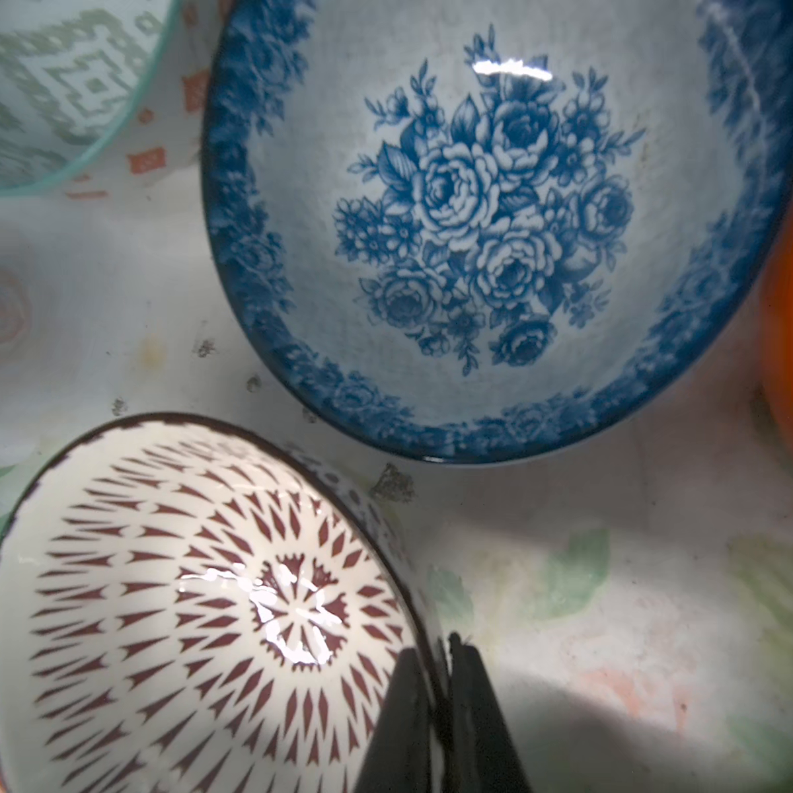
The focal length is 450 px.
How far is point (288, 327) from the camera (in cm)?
10.4
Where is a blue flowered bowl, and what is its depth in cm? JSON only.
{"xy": [497, 183], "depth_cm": 12.6}
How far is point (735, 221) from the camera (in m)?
0.08
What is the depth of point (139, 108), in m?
0.10
